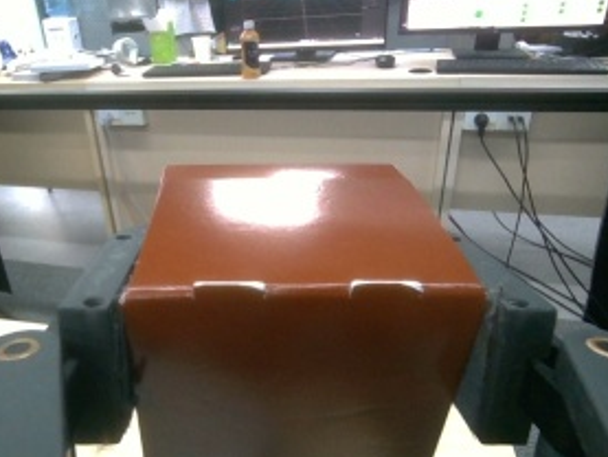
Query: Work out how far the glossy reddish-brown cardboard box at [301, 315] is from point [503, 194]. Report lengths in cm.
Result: 159.6
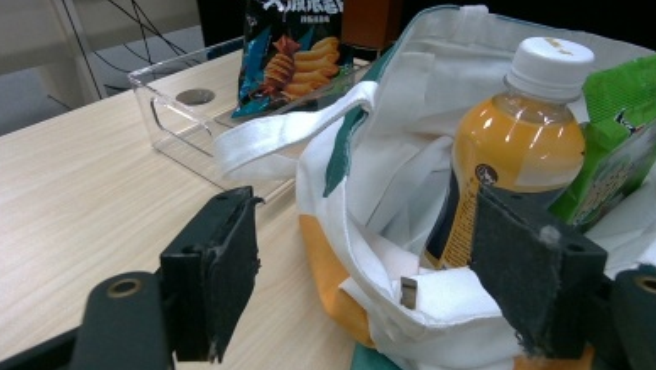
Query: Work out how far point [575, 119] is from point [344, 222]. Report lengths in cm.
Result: 12.4
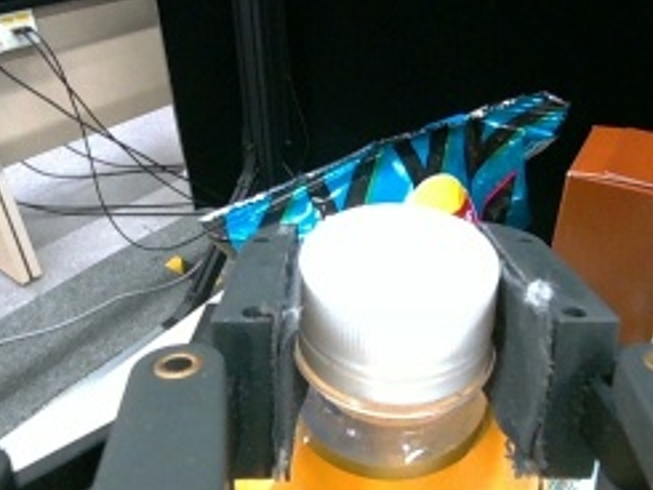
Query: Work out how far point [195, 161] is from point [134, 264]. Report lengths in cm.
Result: 40.4
